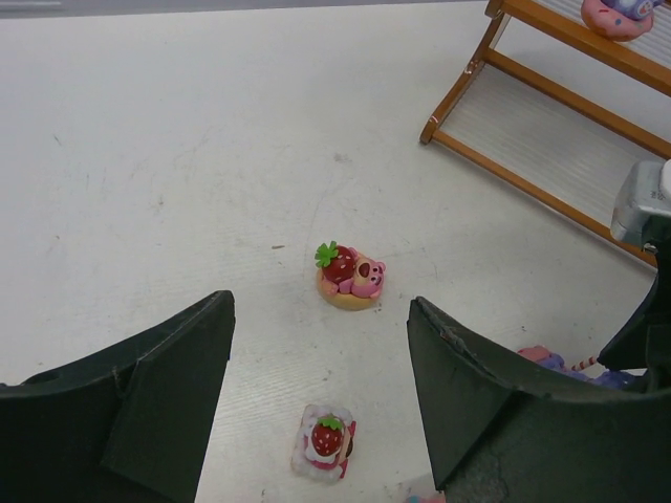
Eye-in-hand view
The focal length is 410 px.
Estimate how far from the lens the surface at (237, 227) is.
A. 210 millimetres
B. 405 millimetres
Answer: B
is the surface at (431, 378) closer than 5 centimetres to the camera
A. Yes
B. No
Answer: B
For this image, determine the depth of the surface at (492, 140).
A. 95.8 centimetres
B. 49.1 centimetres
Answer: B
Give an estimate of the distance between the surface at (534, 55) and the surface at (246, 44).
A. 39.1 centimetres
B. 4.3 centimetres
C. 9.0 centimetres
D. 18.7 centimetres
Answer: A
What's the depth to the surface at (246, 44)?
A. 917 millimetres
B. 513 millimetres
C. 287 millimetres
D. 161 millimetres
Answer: B
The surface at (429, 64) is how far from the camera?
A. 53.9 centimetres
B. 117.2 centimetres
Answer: A
